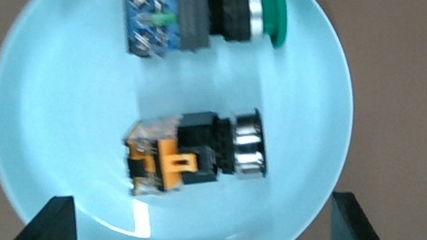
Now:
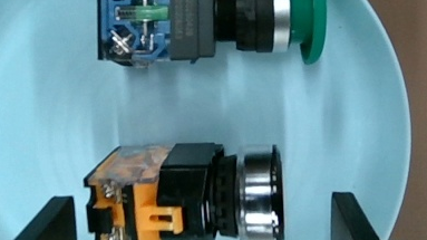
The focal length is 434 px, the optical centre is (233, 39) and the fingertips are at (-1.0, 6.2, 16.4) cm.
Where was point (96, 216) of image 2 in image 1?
[133, 165]
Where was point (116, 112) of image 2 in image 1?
[136, 93]
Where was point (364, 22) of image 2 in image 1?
[315, 18]
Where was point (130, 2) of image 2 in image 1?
[149, 12]
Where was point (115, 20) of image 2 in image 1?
[138, 25]
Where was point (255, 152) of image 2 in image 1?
[243, 114]
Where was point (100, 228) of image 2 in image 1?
[137, 173]
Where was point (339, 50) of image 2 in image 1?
[298, 38]
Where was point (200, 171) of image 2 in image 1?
[205, 129]
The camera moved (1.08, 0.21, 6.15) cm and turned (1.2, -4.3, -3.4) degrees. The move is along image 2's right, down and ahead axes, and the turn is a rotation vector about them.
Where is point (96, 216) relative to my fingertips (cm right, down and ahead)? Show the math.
Same point in image 1: (133, 165)
Lens distortion: small
With the camera's turn undone = (133, 165) rotated by (-1.2, 4.3, 3.4) degrees = (159, 168)
Disparity in x = 159 - 96 = 63 px
Pixels from centre = 159 - 233 = -74 px
Depth = (focal length * move right - pixels from centre * move ahead) / disparity = (434 * 1.08 - (-74) * 6.15) / 63 = (468.72 - (-455.1)) / 63 = 923.82 / 63 = 14.7 cm
Right of the camera = (x - centre x) * depth / focal length = (96 - 233) * 14.7 / 434 = -4.6 cm
Down from the camera = (y - centre y) * depth / focal length = (216 - 39) * 14.7 / 434 = 6.0 cm
Offset = (right, down, depth) - fingertips = (-4.6, 6.0, 14.7) - (-1.0, 6.2, 16.4) = (-3.6, -0.2, -1.7) cm
Would the fingertips close on that exact spot? maybe
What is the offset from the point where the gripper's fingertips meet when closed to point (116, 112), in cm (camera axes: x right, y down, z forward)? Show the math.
Same point in image 1: (136, 93)
Lens distortion: small
With the camera's turn undone = (136, 93) rotated by (-1.2, 4.3, 3.4) degrees = (166, 97)
Disparity in x = 166 - 116 = 50 px
Pixels from centre = 166 - 233 = -67 px
Depth = (focal length * move right - pixels from centre * move ahead) / disparity = (434 * 1.08 - (-67) * 6.15) / 50 = (468.72 - (-412.05)) / 50 = 880.77 / 50 = 17.6 cm
Right of the camera = (x - centre x) * depth / focal length = (116 - 233) * 17.6 / 434 = -4.7 cm
Down from the camera = (y - centre y) * depth / focal length = (112 - 39) * 17.6 / 434 = 3.0 cm
Offset = (right, down, depth) - fingertips = (-4.7, 3.0, 17.6) - (-1.0, 6.2, 16.4) = (-3.7, -3.2, 1.2) cm
Would the fingertips close on that exact spot? no
